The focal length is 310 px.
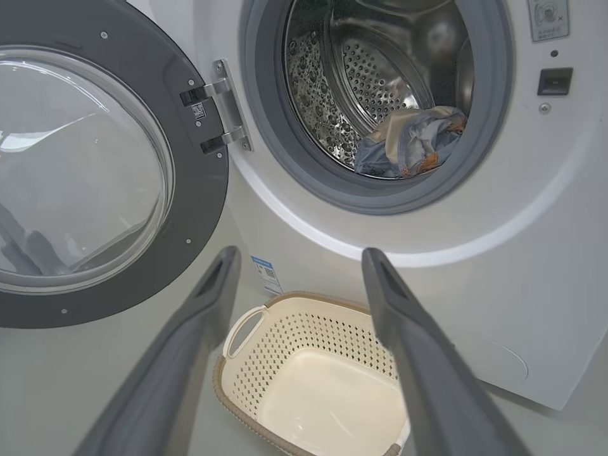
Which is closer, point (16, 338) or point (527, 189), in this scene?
point (527, 189)

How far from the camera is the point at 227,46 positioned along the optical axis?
0.382 metres

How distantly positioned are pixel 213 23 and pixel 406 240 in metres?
0.360

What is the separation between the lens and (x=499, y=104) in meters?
0.264

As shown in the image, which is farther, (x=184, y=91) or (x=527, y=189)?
(x=184, y=91)

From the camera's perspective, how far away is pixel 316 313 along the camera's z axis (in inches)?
20.82

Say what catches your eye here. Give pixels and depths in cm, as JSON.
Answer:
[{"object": "hinge", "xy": [222, 104], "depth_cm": 42.6}, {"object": "drum", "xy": [377, 70], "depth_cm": 62.5}]

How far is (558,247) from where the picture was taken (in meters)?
0.291

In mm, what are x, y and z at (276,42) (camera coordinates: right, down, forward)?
(-36, -239, 396)

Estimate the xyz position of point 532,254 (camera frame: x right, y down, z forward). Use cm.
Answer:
(21.9, 2.5, 30.8)

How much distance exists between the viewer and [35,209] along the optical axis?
1.090ft

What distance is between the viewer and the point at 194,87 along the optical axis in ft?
1.282

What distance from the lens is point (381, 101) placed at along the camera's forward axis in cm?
65.3

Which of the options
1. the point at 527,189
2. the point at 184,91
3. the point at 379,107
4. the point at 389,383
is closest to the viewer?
the point at 527,189

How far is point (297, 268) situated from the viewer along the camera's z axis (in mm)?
559

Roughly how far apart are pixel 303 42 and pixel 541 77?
0.457 meters

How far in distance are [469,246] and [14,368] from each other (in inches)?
42.08

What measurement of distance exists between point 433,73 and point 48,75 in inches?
22.57
